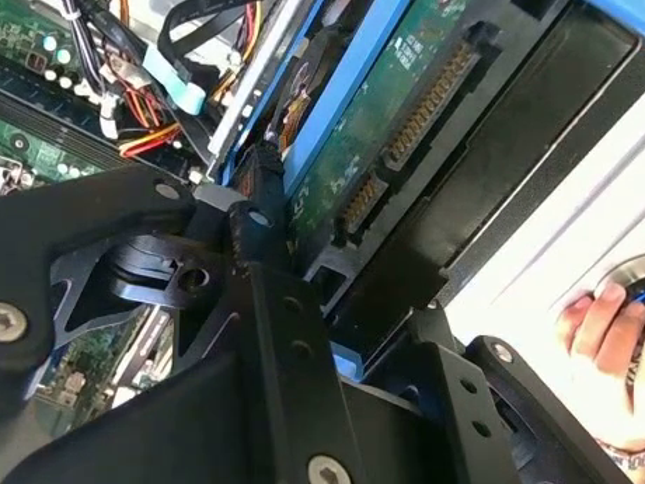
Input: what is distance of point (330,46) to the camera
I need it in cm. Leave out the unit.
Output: 16.4
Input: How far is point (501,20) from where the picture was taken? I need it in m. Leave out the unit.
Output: 0.094
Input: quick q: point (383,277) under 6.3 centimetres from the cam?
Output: no
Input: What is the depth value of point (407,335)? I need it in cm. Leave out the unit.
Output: 11.2
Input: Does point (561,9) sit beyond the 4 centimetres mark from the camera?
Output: yes
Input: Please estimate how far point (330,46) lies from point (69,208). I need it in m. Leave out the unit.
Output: 0.102
